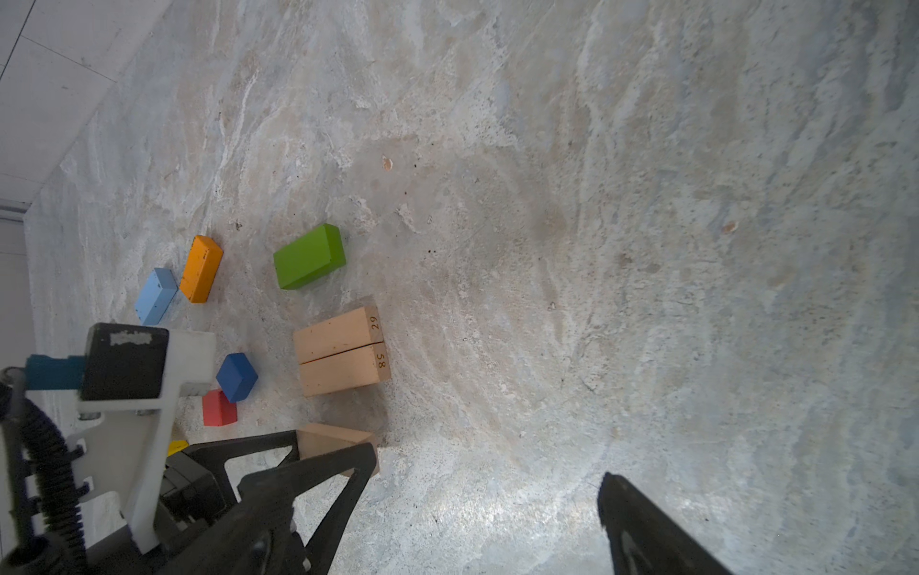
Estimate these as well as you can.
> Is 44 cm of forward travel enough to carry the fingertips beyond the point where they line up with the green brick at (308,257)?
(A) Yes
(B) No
(A)
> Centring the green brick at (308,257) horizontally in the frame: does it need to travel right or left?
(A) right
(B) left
(A)
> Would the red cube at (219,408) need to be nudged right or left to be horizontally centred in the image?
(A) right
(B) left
(A)
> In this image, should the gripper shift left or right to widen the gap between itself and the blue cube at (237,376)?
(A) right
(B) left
(A)
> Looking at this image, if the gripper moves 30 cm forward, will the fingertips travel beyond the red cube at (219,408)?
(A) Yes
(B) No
(A)
